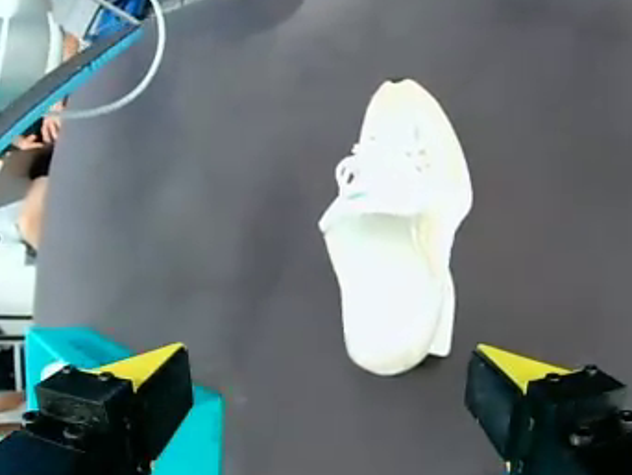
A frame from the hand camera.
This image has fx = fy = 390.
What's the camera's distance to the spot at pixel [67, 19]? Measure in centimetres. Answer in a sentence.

As far as I can tell, the spot at pixel [67, 19] is 263.8 cm from the camera.

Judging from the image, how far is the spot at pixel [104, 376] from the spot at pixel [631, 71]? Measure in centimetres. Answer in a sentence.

The spot at pixel [631, 71] lies at a distance from the spot at pixel [104, 376] of about 50.1 cm.

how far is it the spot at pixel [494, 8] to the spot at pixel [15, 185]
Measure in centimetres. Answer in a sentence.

In the real scene, the spot at pixel [494, 8] and the spot at pixel [15, 185] are separated by 137.5 cm, point to point.

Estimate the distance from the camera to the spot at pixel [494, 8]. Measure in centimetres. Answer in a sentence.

Along the camera's viewing axis, the spot at pixel [494, 8] is 37.6 cm out.

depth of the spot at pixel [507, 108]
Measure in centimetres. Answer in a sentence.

The spot at pixel [507, 108] appears at a camera distance of 36.6 cm.

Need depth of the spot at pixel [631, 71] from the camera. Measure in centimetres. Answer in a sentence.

The range from the camera to the spot at pixel [631, 71] is 29.8 cm.

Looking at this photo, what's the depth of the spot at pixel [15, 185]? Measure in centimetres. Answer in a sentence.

Seen from the camera, the spot at pixel [15, 185] lies at a depth of 100.9 cm.

